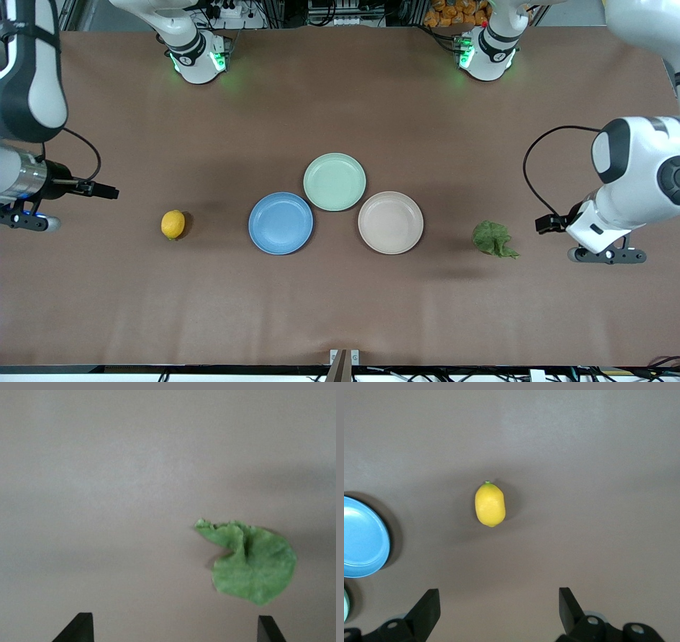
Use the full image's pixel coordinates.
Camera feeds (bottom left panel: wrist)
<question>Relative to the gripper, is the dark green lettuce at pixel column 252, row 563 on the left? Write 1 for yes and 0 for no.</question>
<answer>0</answer>
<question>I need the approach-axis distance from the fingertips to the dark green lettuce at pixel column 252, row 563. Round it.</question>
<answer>Around 21 cm.</answer>
